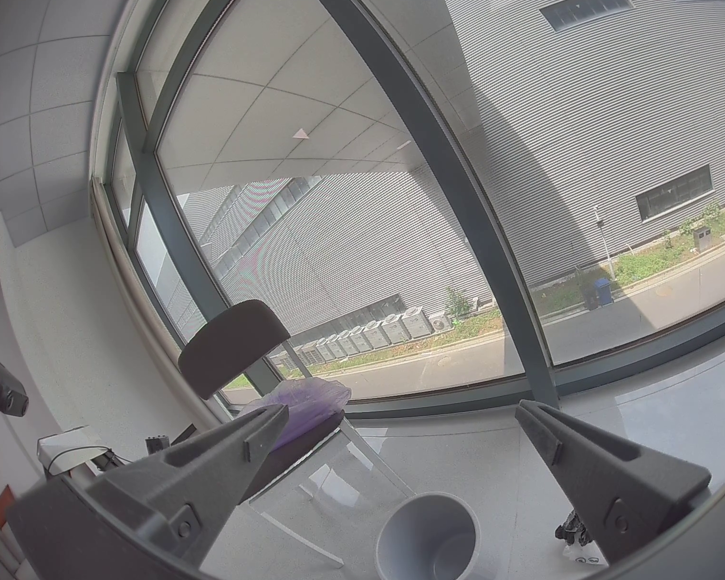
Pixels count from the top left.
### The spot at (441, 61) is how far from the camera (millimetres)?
It's 459 mm away.

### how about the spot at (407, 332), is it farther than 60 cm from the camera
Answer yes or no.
yes

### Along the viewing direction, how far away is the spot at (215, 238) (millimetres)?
Roughly 1259 mm from the viewpoint.

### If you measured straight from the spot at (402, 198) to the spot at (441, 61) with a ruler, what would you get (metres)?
They're about 0.395 m apart.

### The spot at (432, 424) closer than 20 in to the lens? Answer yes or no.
no

